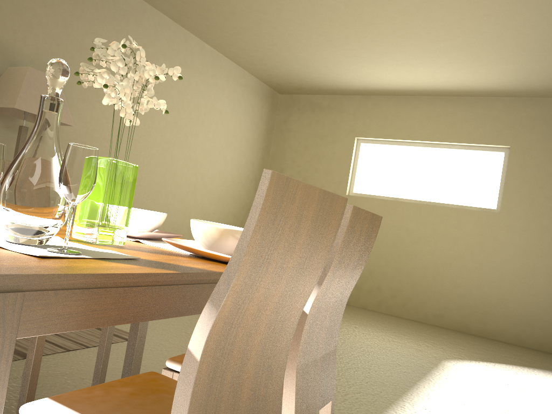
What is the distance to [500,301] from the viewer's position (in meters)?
5.78

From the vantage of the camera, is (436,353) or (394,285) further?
(394,285)

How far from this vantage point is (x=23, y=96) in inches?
135

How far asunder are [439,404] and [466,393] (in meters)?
0.45

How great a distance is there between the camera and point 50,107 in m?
1.07

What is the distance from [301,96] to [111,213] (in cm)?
632

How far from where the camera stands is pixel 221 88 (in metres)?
6.25

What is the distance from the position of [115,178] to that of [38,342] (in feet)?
2.85

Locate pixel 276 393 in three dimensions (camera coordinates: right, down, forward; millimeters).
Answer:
(2, 428, 1095)

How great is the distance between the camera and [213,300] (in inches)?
32.2

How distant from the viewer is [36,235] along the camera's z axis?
1.04m

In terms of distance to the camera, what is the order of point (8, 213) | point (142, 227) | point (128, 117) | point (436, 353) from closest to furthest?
point (8, 213), point (128, 117), point (142, 227), point (436, 353)

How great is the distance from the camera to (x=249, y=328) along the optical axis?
36.7 inches

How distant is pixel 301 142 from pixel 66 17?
12.8ft

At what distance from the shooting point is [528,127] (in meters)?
5.85

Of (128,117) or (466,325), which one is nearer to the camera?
(128,117)

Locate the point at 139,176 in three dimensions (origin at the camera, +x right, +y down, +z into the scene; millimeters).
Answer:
(-1482, -337, 5205)

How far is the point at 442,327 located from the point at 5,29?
564 centimetres

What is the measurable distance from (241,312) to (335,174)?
6.22 metres

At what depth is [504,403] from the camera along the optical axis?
10.6 ft

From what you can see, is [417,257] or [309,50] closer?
[309,50]

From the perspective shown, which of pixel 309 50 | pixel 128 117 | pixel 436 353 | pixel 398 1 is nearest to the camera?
pixel 128 117

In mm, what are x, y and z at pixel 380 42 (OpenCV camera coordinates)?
(1092, -1718, 5004)
